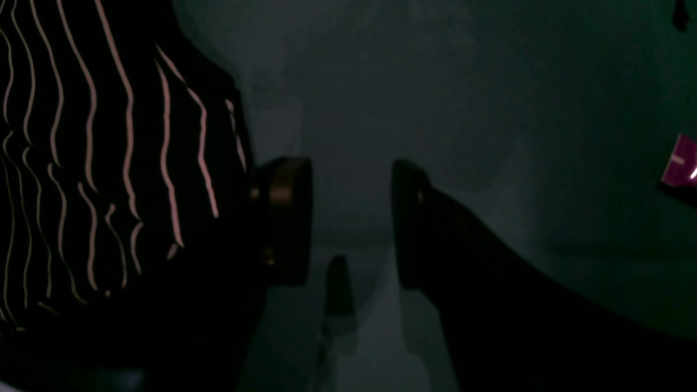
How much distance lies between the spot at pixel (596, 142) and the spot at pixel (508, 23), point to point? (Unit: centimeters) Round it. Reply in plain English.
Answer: Going straight from the spot at pixel (596, 142) to the spot at pixel (508, 23) covers 7 centimeters.
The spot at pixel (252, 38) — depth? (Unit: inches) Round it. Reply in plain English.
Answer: Measured from the camera, the spot at pixel (252, 38) is 7 inches away.
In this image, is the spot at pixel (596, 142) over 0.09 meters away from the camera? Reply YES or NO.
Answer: YES.
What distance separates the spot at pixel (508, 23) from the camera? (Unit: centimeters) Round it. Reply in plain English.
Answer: Looking through the camera, the spot at pixel (508, 23) is about 15 centimeters away.
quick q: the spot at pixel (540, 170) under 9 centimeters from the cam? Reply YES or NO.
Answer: NO.
